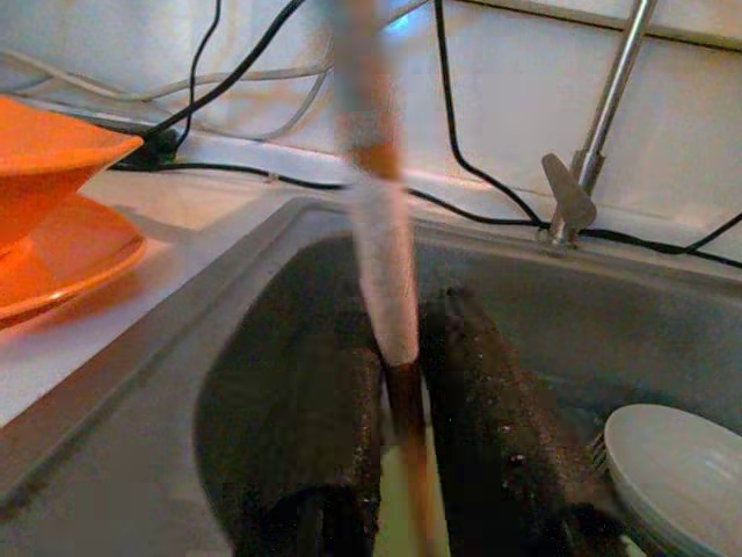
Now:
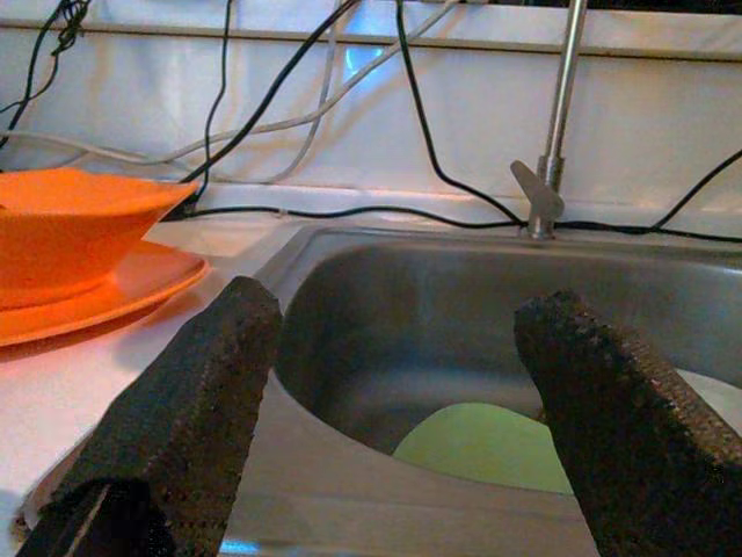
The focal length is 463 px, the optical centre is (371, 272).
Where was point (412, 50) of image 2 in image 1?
[446, 3]
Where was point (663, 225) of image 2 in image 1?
[700, 247]
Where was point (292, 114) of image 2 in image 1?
[295, 62]
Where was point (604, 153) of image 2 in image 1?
[649, 156]
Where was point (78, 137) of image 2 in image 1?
[45, 57]
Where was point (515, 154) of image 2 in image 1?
[549, 146]
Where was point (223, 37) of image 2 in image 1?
out of view
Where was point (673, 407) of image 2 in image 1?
on the gripper
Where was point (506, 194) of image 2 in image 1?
[529, 188]
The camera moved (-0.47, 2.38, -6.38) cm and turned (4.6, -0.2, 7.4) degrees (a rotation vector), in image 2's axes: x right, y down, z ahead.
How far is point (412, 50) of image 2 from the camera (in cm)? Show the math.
In image 1: (446, 3)
Lens distortion: small
Without the rotation = (446, 3) rotated by (-4.6, 0.2, -7.4) degrees = (413, 43)
Shift in y = 43 - 50 = -7 px, too small to triangulate
Depth by eye ≈ 49.9 cm
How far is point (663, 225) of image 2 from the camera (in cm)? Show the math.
In image 1: (700, 247)
Lens distortion: small
Without the rotation = (700, 247) rotated by (-4.6, 0.2, -7.4) degrees = (697, 242)
Shift in x = 697 - 663 = 34 px
Pixels from centre = 697 - 371 = 326 px
Depth = (focal length * move right - pixels from centre * move ahead) / shift = (463 * (-0.47) - 326 * (-6.38)) / 34 = (-217.61 - (-2079.88)) / 34 = 1862.27 / 34 = 54.8 cm
